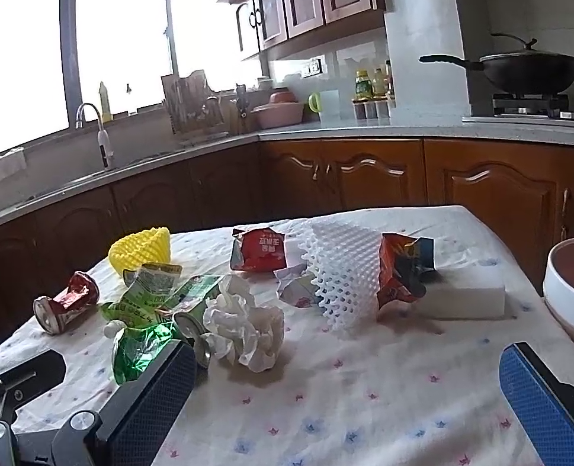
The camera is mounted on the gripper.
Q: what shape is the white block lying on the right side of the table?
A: a long rectangular block
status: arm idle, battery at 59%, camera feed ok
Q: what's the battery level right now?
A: the battery is at 59%.
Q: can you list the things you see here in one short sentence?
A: there's a table with crumpled wrappers, cans, foam nets and crumpled white paper, with wooden cabinets, a faucet and a wok behind it.
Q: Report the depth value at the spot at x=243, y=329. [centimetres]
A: about 27.7 centimetres
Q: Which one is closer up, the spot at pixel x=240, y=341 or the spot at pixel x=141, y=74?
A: the spot at pixel x=240, y=341
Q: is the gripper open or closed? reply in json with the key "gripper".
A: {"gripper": "open"}
